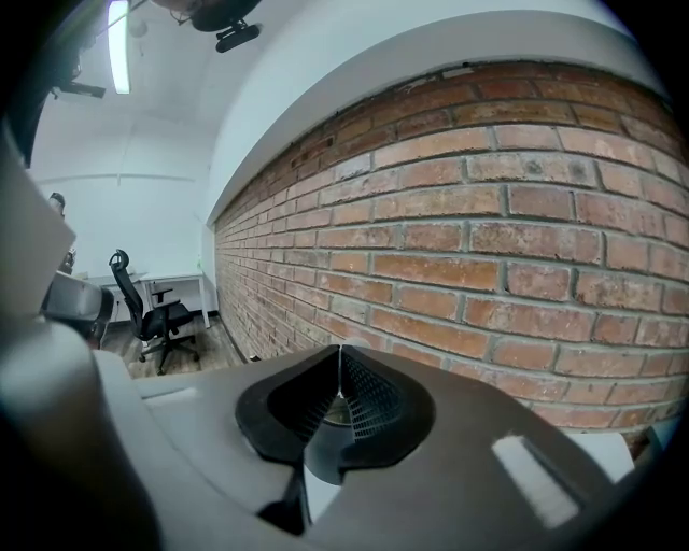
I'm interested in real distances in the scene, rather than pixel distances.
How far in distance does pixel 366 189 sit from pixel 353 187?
1.52 inches

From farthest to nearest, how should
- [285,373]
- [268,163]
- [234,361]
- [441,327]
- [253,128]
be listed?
[234,361], [268,163], [253,128], [441,327], [285,373]

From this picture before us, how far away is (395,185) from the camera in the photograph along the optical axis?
0.948 ft

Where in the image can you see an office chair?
[162,313]

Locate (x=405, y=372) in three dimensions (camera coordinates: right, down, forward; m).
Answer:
(0.032, 0.053, 0.073)

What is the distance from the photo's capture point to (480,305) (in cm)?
20.7

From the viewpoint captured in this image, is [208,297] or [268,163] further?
[208,297]

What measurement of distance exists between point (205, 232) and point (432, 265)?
2.803 metres

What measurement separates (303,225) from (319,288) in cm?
20.4

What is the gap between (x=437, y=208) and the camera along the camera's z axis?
24.3 centimetres

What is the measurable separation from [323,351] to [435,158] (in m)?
0.333

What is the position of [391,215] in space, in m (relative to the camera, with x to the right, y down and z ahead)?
(0.092, -0.106, 0.301)

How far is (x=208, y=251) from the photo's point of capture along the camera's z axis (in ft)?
6.500

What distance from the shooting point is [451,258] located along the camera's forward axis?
0.235 metres

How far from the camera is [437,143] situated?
0.224 meters

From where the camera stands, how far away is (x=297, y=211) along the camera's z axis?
1.663 feet

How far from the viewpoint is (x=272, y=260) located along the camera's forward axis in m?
0.640

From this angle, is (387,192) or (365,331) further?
(365,331)
